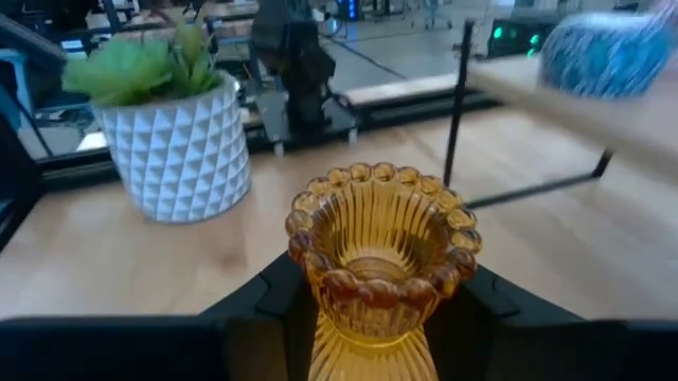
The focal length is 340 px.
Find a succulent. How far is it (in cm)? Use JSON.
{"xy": [142, 72], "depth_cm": 29.9}
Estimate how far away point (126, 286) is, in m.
0.289
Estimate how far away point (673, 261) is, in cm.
27.6
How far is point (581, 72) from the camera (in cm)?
19.4
